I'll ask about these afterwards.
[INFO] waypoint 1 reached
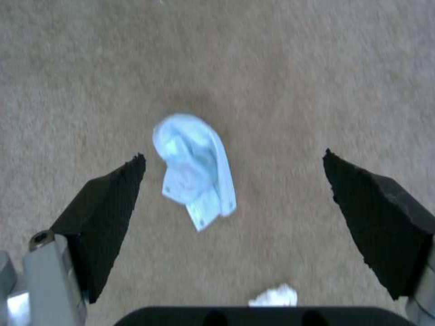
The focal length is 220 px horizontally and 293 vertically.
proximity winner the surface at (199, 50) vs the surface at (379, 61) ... the surface at (199, 50)
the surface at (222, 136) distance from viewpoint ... 31 cm
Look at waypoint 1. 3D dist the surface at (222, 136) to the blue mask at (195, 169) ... 6 cm
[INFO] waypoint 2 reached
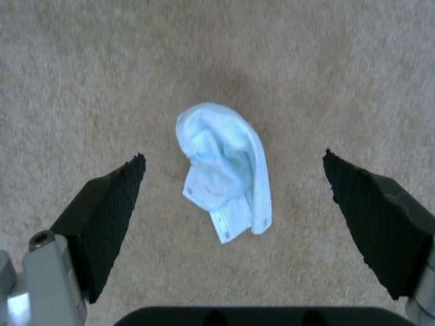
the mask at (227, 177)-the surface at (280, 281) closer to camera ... the mask at (227, 177)
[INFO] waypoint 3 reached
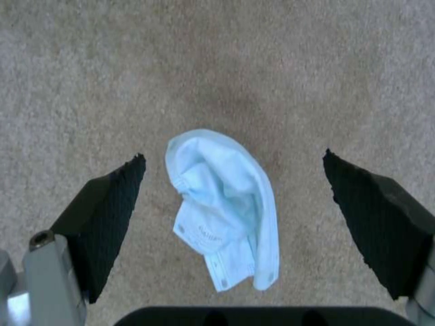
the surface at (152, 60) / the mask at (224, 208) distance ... 12 cm
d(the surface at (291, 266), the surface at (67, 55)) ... 26 cm
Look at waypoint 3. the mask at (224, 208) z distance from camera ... 17 cm
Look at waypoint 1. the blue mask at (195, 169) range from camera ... 27 cm
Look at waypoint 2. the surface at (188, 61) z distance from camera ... 24 cm
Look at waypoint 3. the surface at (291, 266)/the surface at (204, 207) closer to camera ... the surface at (204, 207)
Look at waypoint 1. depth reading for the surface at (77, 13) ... 28 cm
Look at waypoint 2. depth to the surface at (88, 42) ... 23 cm
